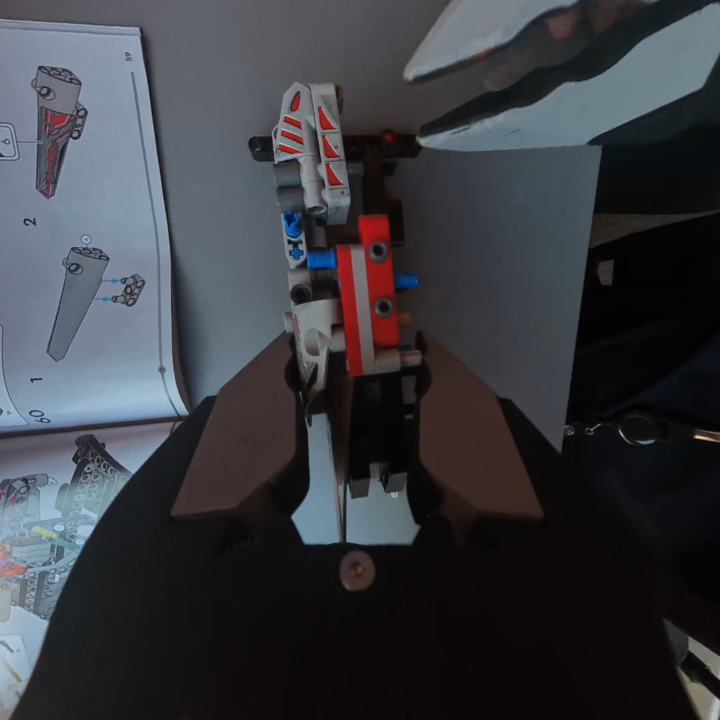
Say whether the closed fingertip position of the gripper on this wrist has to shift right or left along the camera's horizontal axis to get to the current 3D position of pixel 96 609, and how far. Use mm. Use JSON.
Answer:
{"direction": "left", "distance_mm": 42}

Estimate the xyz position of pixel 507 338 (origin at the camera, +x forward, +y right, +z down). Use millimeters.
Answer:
(195, 95, -14)

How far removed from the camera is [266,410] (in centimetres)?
8.7

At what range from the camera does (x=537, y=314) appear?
19.5 centimetres

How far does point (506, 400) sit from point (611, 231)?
1.976ft

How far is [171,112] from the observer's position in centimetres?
15.1

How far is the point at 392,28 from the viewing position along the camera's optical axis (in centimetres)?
15.9

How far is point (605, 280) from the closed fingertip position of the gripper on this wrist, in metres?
0.377

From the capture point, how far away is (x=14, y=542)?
15.2 centimetres

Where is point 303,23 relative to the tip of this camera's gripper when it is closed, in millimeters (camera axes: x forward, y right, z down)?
(1, -28, -156)

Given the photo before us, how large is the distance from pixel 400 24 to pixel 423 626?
0.245 m

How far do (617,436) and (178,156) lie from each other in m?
0.387

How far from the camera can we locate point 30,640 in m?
0.175

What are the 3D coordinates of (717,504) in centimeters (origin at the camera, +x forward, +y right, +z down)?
(22.3, 26.4, 10.7)

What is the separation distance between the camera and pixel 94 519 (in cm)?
15.8

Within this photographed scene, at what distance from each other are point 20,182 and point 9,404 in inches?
4.24

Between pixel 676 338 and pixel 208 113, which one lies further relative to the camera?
pixel 676 338

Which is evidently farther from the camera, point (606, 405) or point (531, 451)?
point (606, 405)

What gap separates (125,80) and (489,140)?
0.568 ft

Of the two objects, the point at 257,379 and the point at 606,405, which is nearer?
the point at 257,379

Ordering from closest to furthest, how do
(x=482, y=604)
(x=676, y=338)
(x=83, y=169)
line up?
(x=482, y=604), (x=83, y=169), (x=676, y=338)

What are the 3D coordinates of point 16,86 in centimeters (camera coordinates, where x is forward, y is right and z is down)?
(14.0, -15.9, -12.7)

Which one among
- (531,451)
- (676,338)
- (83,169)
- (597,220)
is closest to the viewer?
(531,451)

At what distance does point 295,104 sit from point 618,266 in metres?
0.401

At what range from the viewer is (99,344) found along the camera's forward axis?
152mm

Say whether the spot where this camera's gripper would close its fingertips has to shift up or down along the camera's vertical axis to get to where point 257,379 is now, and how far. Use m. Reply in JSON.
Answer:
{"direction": "down", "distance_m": 0.021}

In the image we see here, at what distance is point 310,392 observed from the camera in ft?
0.332
